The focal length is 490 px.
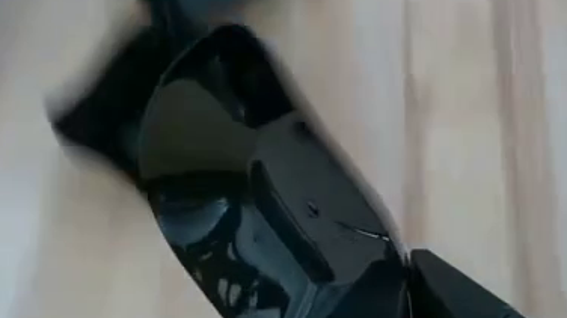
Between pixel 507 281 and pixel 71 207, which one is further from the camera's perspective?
pixel 71 207

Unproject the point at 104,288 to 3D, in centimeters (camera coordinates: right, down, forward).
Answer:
(-8.4, 6.2, 24.6)

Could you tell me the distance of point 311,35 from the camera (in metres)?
0.28

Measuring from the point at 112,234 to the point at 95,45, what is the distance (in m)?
0.12

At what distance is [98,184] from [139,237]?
0.133 ft

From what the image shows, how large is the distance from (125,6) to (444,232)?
23.8 cm

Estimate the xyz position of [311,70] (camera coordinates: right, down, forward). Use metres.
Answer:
(0.016, -0.048, 0.270)

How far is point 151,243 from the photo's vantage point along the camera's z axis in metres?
0.25

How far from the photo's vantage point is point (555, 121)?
0.22 m

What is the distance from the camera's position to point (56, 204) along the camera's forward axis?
10.76 inches

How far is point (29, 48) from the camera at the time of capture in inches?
12.87

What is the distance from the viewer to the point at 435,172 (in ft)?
0.75

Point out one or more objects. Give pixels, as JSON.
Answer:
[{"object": "glossy black mini plate", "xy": [255, 228]}]

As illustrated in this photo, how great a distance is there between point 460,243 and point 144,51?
0.19 metres

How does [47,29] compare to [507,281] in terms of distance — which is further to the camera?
[47,29]

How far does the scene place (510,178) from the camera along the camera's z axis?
217 mm

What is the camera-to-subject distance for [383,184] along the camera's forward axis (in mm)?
232
